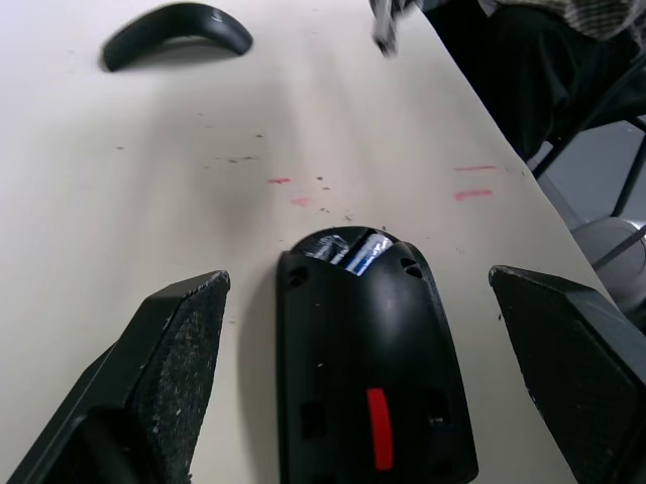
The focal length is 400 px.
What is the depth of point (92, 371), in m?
0.061
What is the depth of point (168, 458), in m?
0.063
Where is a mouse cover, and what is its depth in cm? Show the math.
Position in the image: (177, 31)
Endpoints: (105, 42), (242, 25)
Span in the image = √((242 - 105)² + (42 - 25)²) = 138 px
Real span ≈ 10.3 cm
Distance from the camera = focal length · real span / span in the image = 400 · 10.3 / 138 = 29.9 cm
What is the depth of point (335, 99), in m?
0.255
